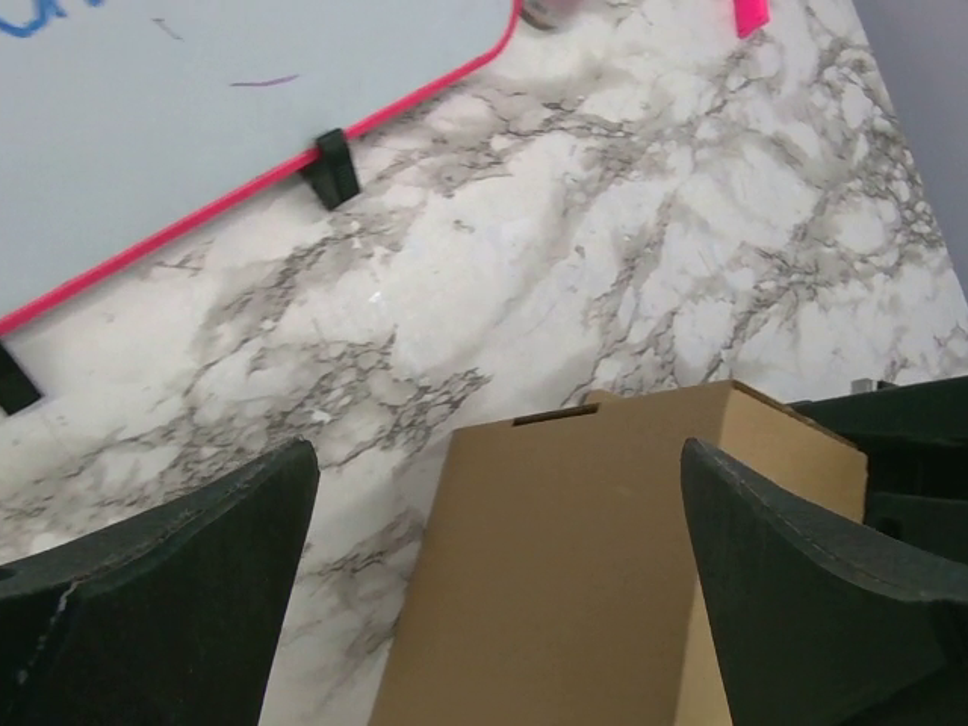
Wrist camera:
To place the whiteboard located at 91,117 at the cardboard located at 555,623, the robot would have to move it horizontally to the right in the image.
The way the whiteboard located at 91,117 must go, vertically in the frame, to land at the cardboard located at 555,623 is down.
